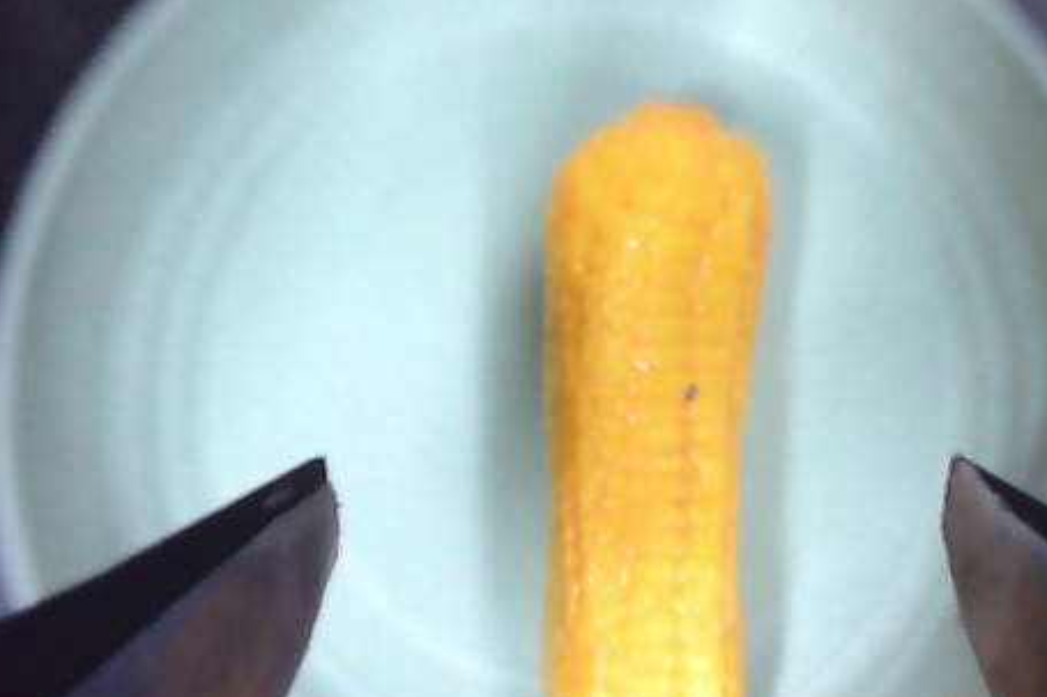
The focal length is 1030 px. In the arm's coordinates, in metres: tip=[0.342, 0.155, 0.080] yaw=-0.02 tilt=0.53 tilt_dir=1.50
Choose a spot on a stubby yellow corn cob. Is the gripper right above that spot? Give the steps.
Stubby yellow corn cob: pixel (659, 208)
Going straight down, the gripper lands at: (635, 477)
Gap right in the picture ≈ 0.004 m
Gap up in the picture ≈ 0.044 m
Picture right, in the arm's axes = (cos(yaw), sin(yaw)) = (cos(-0.02), sin(-0.02)) = (1.000, -0.020)
Picture up, in the arm's axes = (-sin(yaw), cos(yaw)) = (0.020, 1.000)
Move = gap right × picture right + gap up × picture up = 0.004 × (1.000, -0.020) + 0.044 × (0.020, 1.000) = (0.005, 0.044) m
New position = tip + move = (0.342, 0.155) + (0.005, 0.044) = (0.347, 0.199) m
Distance to move = √(0.005² + 0.044²) = 0.044 m
Lined up (within 0.02 m)? 0.044 ≥ 0.02, so no
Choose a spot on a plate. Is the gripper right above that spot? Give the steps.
Plate: pixel (270, 263)
Going straight down, the gripper lands at: (635, 477)
Gap right in the picture ≈ -0.071 m
Gap up in the picture ≈ 0.040 m
Picture right, in the arm's axes = (cos(yaw), sin(yaw)) = (cos(-0.02), sin(-0.02)) = (1.000, -0.020)
Picture up, in the arm's axes = (-sin(yaw), cos(yaw)) = (0.020, 1.000)
Move = gap right × picture right + gap up × picture up = -0.071 × (1.000, -0.020) + 0.040 × (0.020, 1.000) = (-0.070, 0.041) m
New position = tip + move = (0.342, 0.155) + (-0.070, 0.041) = (0.272, 0.196) m
Distance to move = √((-0.070)² + 0.041²) = 0.081 m
Lined up (within 0.02 m)? 0.081 ≥ 0.02, so no
